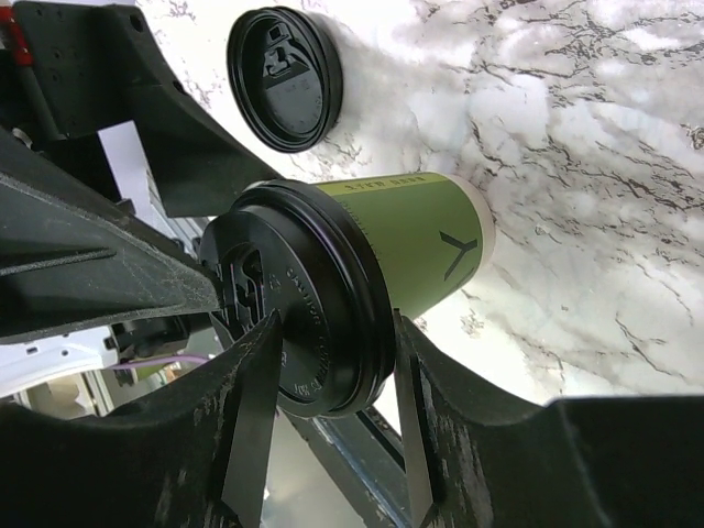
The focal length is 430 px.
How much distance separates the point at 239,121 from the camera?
1.331 ft

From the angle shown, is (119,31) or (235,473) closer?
(235,473)

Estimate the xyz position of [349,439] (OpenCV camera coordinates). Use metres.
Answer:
(-0.006, 0.169, 0.421)

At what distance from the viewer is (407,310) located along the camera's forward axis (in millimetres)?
169

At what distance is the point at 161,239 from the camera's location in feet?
0.436

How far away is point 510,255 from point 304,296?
128 millimetres

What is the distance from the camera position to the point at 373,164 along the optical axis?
28.0 cm

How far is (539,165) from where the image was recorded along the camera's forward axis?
195 mm

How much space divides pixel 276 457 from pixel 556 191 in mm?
552

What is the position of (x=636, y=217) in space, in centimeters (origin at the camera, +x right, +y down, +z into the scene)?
(11.2, -2.0, 17.0)

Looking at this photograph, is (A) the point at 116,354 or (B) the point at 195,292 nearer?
(B) the point at 195,292

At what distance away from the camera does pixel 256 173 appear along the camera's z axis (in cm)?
21.3

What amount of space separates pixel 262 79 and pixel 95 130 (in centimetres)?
14.9

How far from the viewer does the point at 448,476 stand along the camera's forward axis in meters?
0.065

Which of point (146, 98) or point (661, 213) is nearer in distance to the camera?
point (661, 213)

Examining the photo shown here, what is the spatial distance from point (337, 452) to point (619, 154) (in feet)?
1.251

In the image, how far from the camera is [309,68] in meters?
0.276
